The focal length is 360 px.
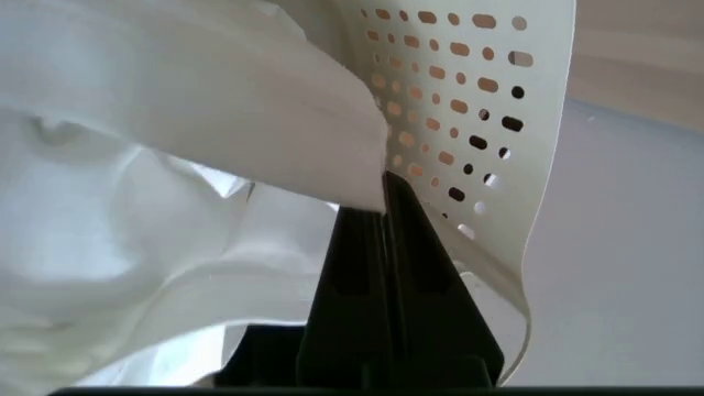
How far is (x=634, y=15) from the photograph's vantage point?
1.661ft

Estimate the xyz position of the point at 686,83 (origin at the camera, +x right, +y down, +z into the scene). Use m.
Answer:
(0.519, -0.181, 0.546)

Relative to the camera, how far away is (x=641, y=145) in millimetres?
639

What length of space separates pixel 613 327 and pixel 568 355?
9.0 cm

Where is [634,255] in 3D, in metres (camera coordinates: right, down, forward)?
(0.486, 0.096, 0.606)

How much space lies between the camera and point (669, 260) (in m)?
0.575

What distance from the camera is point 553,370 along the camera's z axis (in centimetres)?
63.3

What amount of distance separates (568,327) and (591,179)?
0.279 meters

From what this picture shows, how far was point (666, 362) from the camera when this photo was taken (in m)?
0.546

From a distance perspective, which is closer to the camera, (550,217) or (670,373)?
(670,373)

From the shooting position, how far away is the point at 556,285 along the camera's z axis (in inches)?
26.36

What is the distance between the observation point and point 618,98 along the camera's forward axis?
673 millimetres

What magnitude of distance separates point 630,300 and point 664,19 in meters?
0.432

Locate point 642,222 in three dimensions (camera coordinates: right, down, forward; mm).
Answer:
(504, 40, 610)

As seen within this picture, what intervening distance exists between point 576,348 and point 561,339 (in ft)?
0.085

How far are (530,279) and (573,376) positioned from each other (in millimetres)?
174

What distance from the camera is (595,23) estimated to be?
56.8 cm

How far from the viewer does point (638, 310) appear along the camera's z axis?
58.3cm

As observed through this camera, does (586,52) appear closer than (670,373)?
No

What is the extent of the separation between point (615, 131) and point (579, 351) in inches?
16.21
